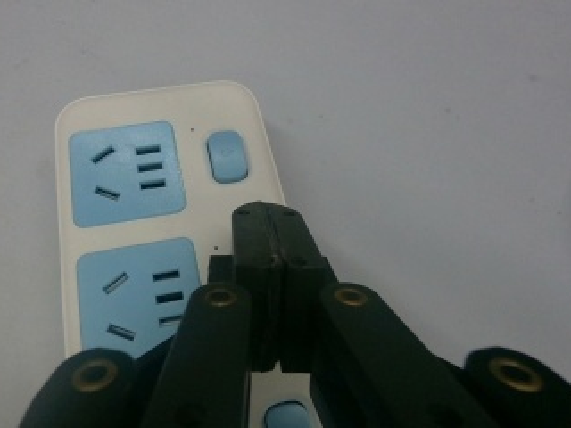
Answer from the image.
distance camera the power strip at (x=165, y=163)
The z-distance from the camera to the power strip at (x=165, y=163) is 12.7 centimeters.

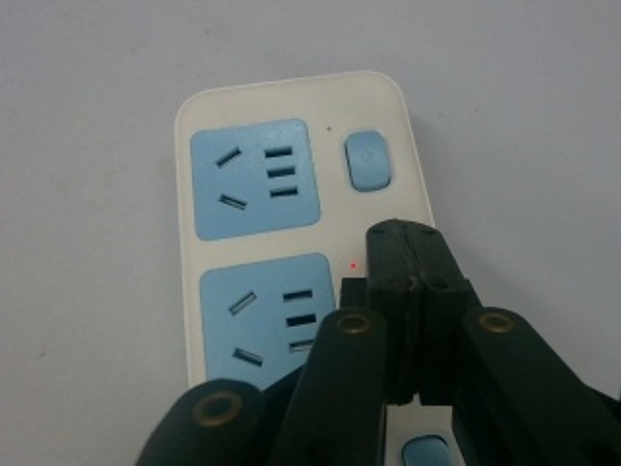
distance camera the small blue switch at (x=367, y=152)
The z-distance from the camera to the small blue switch at (x=367, y=152) is 12.4 centimeters.

